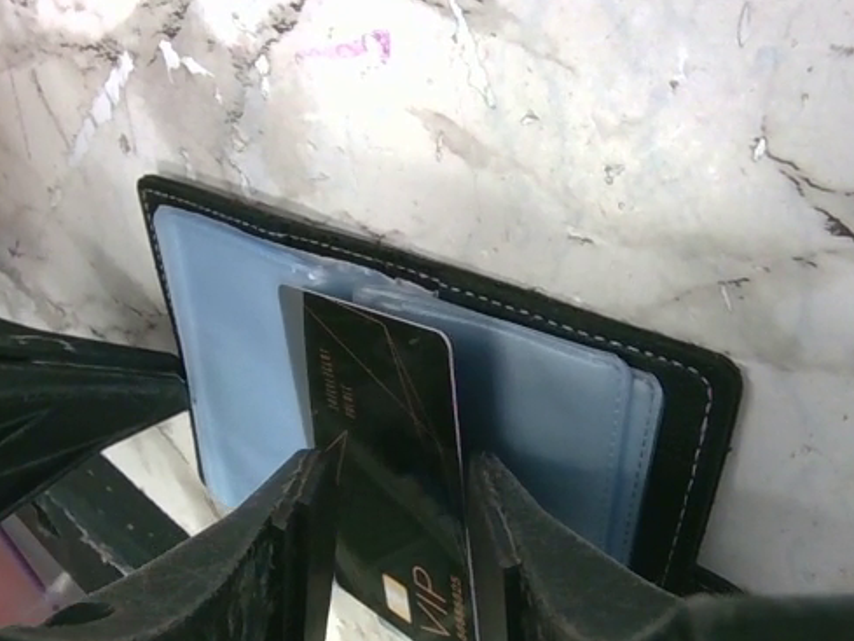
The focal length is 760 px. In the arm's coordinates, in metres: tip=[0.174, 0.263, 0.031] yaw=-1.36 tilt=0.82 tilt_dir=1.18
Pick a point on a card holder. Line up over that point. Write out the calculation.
Card holder: at (322, 261)
Where the gripper would land: (427, 450)
Gap right in the image ≈ -0.033 m
Gap up in the image ≈ 0.033 m
Image right, in the arm's axes = (cos(yaw), sin(yaw)) = (cos(-1.36), sin(-1.36)) = (0.209, -0.978)
Image up, in the arm's axes = (-sin(yaw), cos(yaw)) = (0.978, 0.209)
Move = gap right × image right + gap up × image up = -0.033 × (0.209, -0.978) + 0.033 × (0.978, 0.209) = (0.025, 0.039) m
New position = tip + move = (0.174, 0.263) + (0.025, 0.039) = (0.199, 0.302) m
Length of the move = √(0.025² + 0.039²) = 0.046 m
Already lined up (within 0.02 m)? 0.046 ≥ 0.02, so no
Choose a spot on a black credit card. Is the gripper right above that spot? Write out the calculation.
Black credit card: at (374, 367)
Where the gripper would land: (427, 450)
Gap right in the image ≈ -0.013 m
Gap up in the image ≈ 0.015 m
Image right, in the arm's axes = (cos(yaw), sin(yaw)) = (cos(-1.36), sin(-1.36)) = (0.209, -0.978)
Image up, in the arm's axes = (-sin(yaw), cos(yaw)) = (0.978, 0.209)
Move = gap right × image right + gap up × image up = -0.013 × (0.209, -0.978) + 0.015 × (0.978, 0.209) = (0.012, 0.016) m
New position = tip + move = (0.174, 0.263) + (0.012, 0.016) = (0.186, 0.279) m
Length of the move = √(0.012² + 0.016²) = 0.02000 m
Lined up (within 0.02 m)? 0.02000 ≥ 0.02, so no
